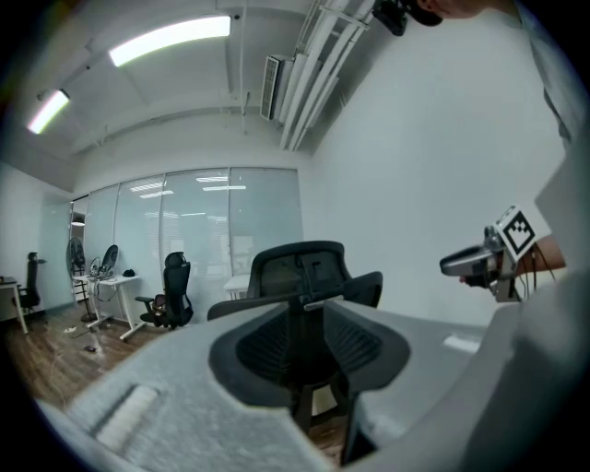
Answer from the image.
Q: Depth of the point at (330,223) from the viewer?
A: roughly 1.79m
Q: Depth of the point at (395,164) from the viewer?
A: roughly 0.82m
Q: Depth of the point at (270,193) from the viewer?
A: roughly 1.97m
Q: Depth of the point at (233,218) from the viewer?
A: roughly 1.80m
Q: Depth of the point at (298,138) from the viewer?
A: roughly 1.83m
Q: Depth of the point at (385,165) from the viewer?
A: roughly 0.91m
